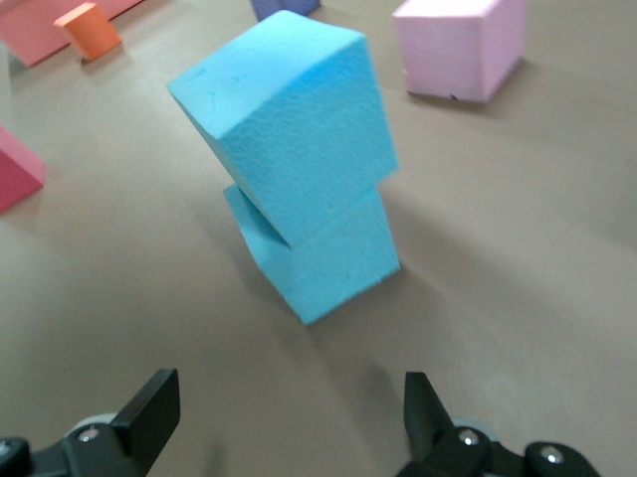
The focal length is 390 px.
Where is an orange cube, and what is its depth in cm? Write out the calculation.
Position in the image: (90, 30)
Opposite edges: (70, 42), (107, 19)
Apparent span = √((107 - 70)² + (42 - 19)²) = 44 px
True span ≈ 7.0 cm
Distance = focal length · true span / apparent span = 390 · 7.0 / 44 = 62.0 cm
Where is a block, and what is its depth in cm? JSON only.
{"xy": [461, 45], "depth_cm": 25.0}
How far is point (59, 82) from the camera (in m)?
0.62
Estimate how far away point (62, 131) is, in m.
0.49
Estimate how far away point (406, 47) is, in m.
0.28
